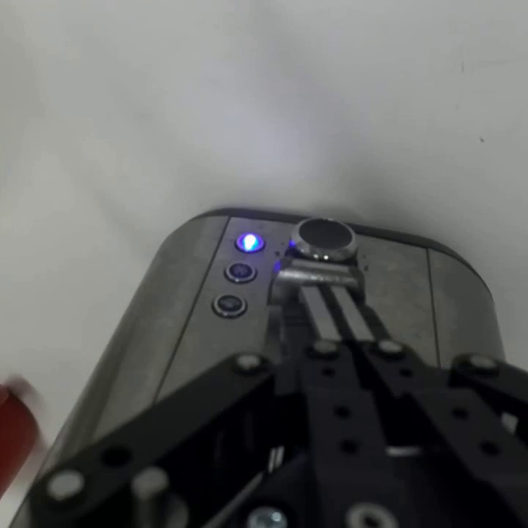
[request] Looking at the dial, how wide is it, in cm? Write numbers in words.
[reply] two centimetres
[request] How far back from the lens is the slider, in cm? Write numbers in words.
[reply] seventeen centimetres
[request] What distance separates the dial from the camera, in cm? Write numbers in words.
[reply] eighteen centimetres
